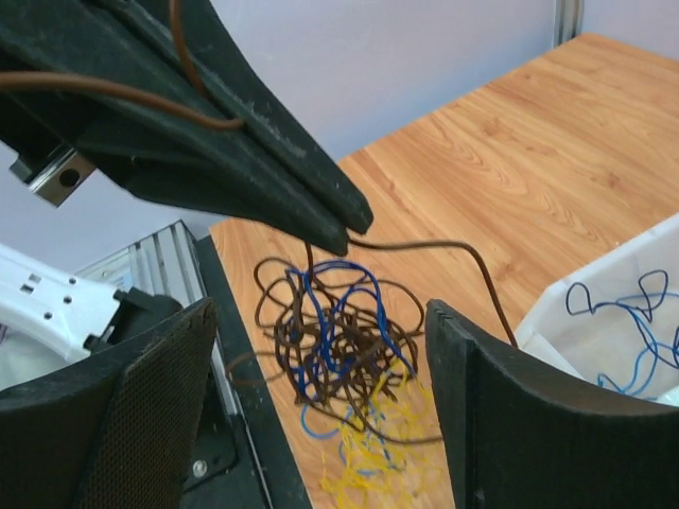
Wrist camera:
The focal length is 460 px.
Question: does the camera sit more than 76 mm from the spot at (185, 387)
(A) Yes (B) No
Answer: A

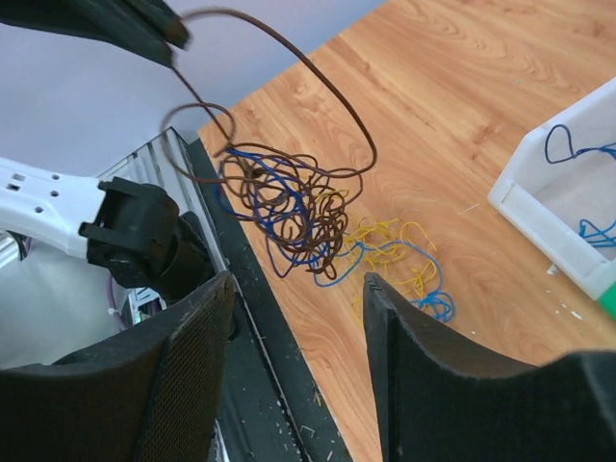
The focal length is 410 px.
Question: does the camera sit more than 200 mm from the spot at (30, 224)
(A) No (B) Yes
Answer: B

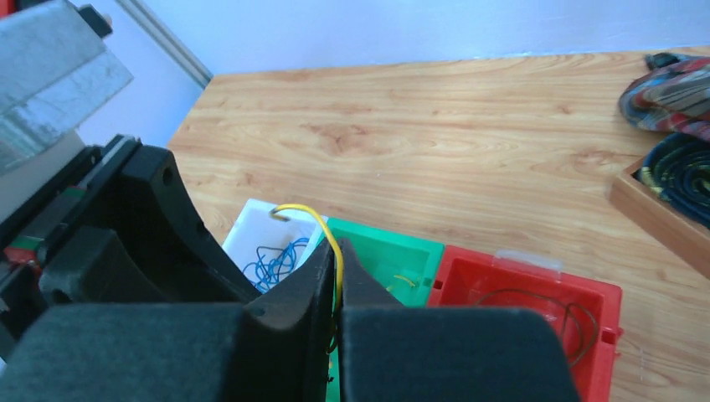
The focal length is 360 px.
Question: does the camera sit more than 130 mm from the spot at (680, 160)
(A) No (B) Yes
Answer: B

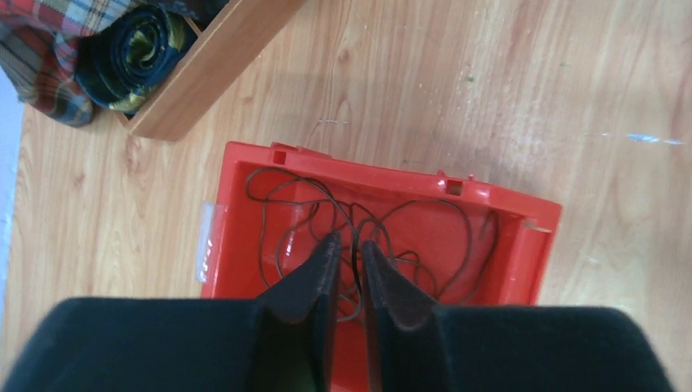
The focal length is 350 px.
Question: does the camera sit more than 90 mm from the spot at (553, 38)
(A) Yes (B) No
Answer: A

